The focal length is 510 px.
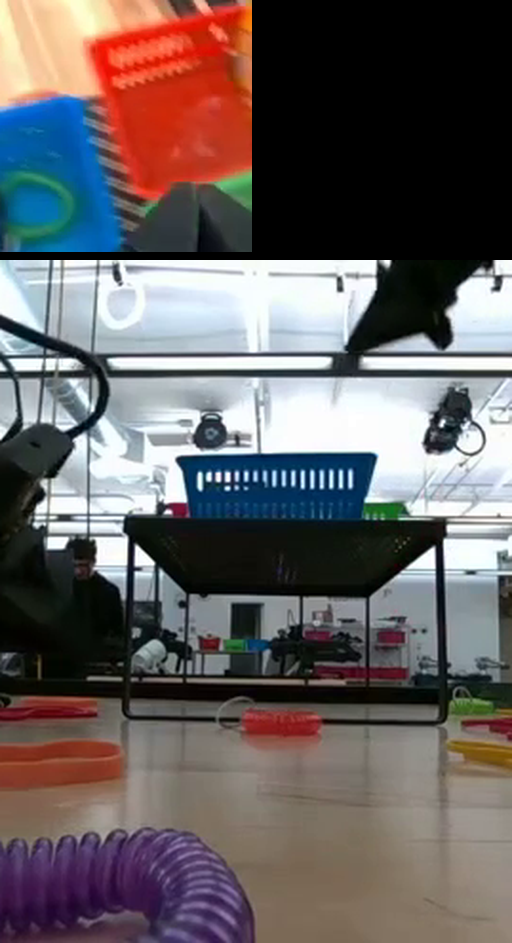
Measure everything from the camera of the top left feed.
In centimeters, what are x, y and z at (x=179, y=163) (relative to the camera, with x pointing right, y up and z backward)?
(3.6, -2.5, -33.7)

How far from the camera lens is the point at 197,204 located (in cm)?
9.3

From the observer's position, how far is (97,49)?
1.045ft

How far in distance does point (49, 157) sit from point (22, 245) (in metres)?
0.055

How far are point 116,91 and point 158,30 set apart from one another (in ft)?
0.192

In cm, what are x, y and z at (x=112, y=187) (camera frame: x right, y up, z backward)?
(-0.7, -3.4, -28.2)

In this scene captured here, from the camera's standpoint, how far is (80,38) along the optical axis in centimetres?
57.0

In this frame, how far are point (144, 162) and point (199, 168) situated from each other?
0.120ft

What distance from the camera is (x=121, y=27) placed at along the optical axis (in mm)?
579

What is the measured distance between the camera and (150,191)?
0.265m

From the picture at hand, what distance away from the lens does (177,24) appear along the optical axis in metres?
0.325

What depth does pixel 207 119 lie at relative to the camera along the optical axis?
0.353 m

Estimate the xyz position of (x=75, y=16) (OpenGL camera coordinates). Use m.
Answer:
(-0.057, 0.127, -0.588)

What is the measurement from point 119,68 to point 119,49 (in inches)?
0.64

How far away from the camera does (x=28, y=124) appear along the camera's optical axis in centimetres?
29.8

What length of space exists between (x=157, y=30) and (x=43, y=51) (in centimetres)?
26.3

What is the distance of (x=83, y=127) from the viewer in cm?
28.4
